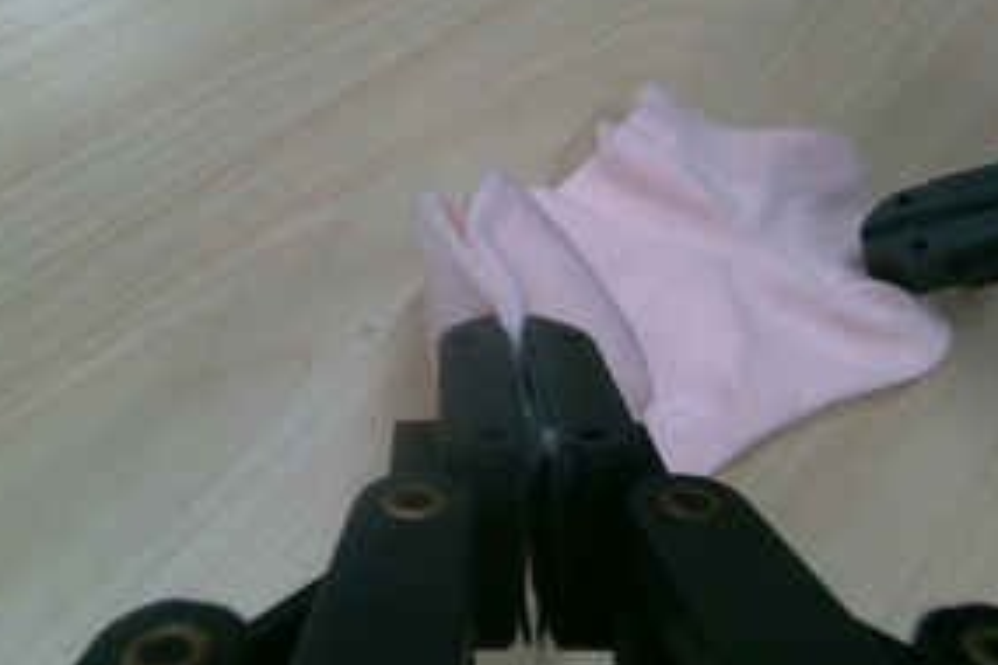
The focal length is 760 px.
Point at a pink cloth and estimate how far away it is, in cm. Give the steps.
Position in the image: (688, 253)
Endpoints: (601, 150), (747, 445)
Size in pixels = √((747 - 601)² + (445 - 150)²) = 329 px
Actual size ≈ 8.2 cm
Distance from the camera = focal length × actual size / size in pixels = 760 × 8.2 / 329 = 18.9 cm
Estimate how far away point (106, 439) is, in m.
0.162
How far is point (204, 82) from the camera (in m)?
0.203
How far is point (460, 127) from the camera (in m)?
0.209
